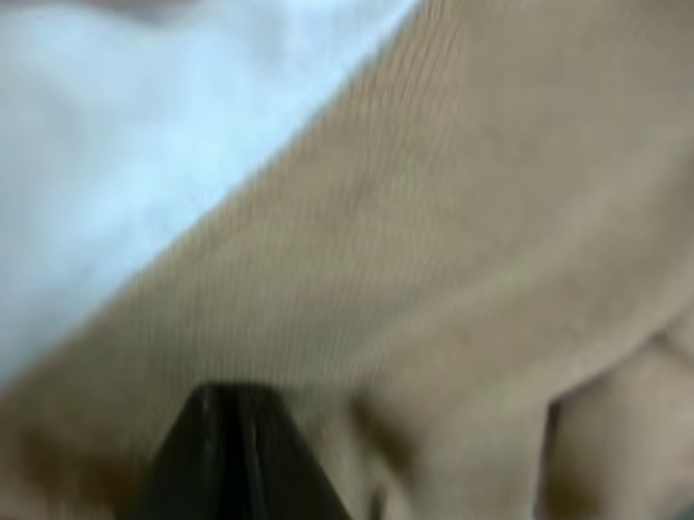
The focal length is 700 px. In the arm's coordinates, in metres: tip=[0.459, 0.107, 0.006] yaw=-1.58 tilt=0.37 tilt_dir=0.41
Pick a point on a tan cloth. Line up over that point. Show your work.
Tan cloth: at (490, 263)
Spot straight below the gripper: (260, 377)
Error right in the picture ≈ 0.034 m
Error up in the picture ≈ 0.019 m
Picture right, in the arm's axes = (cos(yaw), sin(yaw)) = (cos(-1.58), sin(-1.58)) = (-0.009, -1.000)
Picture up, in the arm's axes = (-sin(yaw), cos(yaw)) = (1.000, -0.009)
Move = error right × picture right + error up × picture up = 0.034 × (-0.009, -1.000) + 0.019 × (1.000, -0.009) = (0.019, -0.034) m
Target = tip + move = (0.459, 0.107) + (0.019, -0.034) = (0.478, 0.073) m
Length of the move = √(0.019² + (-0.034)²) = 0.039 m
Lined up before the move (within 0.02 m)? 0.039 ≥ 0.02, so no
